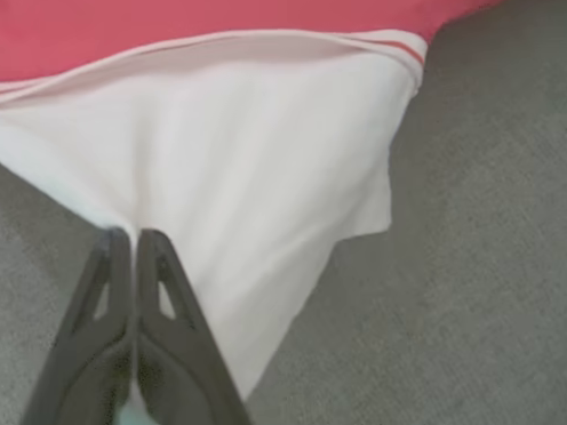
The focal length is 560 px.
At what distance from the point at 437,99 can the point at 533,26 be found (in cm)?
8.3

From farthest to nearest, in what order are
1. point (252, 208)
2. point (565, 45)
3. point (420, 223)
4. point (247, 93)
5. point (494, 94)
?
point (565, 45), point (494, 94), point (420, 223), point (247, 93), point (252, 208)

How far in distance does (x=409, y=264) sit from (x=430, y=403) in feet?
0.167

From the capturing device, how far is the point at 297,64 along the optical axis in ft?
0.646

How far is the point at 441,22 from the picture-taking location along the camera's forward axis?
0.851 ft

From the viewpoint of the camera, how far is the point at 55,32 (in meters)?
0.214

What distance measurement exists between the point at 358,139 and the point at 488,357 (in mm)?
109

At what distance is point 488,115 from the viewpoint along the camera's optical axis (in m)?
0.280

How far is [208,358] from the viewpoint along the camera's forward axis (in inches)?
2.99

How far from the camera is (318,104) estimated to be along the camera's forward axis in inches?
7.05

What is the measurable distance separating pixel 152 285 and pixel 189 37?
16.5 centimetres

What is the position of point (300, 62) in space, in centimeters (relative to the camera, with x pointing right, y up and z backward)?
(0.5, 5.2, -19.9)

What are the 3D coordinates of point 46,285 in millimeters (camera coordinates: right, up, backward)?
(-81, -26, -182)

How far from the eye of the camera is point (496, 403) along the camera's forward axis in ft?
0.741

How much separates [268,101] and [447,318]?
113 millimetres

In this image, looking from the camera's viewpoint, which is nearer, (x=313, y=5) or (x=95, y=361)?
(x=95, y=361)

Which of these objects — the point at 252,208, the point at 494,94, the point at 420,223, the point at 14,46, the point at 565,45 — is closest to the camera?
the point at 252,208

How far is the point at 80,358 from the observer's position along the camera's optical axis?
0.070 meters

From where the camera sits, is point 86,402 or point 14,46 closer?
point 86,402

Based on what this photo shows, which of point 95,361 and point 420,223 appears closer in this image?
point 95,361

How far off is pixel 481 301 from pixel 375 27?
11.6 centimetres

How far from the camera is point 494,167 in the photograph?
26.9cm

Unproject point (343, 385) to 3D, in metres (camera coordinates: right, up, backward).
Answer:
(0.019, -0.060, -0.206)
